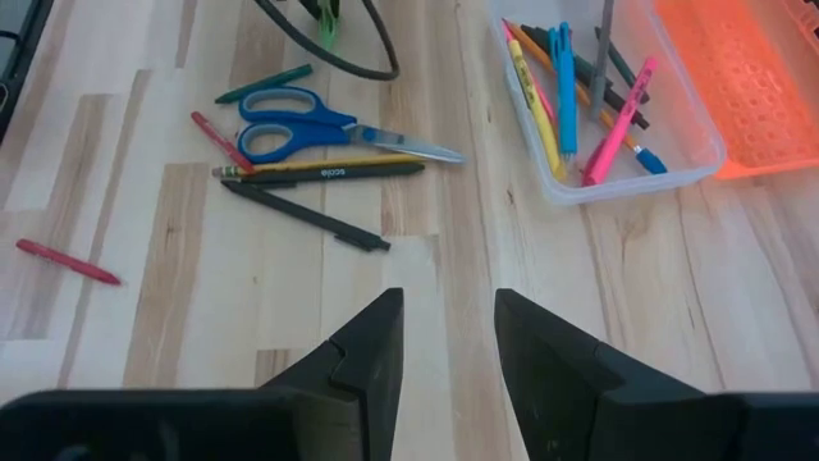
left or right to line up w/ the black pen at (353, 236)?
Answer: Left.
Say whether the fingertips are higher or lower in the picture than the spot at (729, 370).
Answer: Higher.
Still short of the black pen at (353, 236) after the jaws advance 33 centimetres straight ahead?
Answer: No.
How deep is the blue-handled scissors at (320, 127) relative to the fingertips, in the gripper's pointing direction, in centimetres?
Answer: 25.7 centimetres.
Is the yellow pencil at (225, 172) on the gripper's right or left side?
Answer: Left.
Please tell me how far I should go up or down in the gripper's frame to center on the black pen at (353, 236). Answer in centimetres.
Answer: 5.5 centimetres down.
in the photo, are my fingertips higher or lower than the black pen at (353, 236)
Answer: Lower.
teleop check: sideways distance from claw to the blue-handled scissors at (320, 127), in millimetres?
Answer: 86 millimetres to the left.
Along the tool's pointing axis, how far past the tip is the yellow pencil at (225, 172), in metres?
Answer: 0.231 metres.
